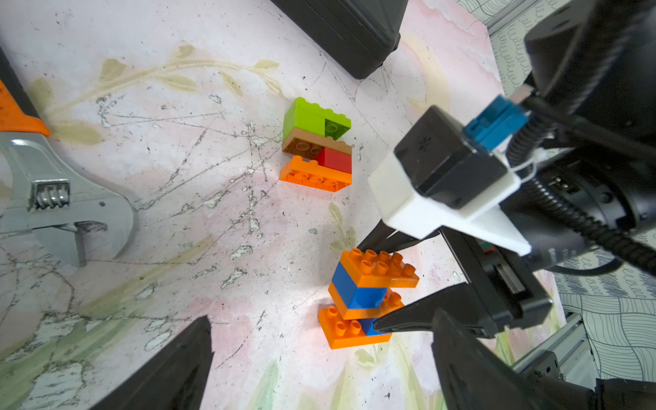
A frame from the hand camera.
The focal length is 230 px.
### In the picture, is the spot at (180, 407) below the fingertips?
yes

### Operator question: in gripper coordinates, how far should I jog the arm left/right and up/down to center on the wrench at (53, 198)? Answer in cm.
left 15.6 centimetres, then up 2.8 centimetres

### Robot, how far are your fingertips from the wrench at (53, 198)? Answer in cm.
16.8 centimetres

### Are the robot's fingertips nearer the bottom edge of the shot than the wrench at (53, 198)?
yes

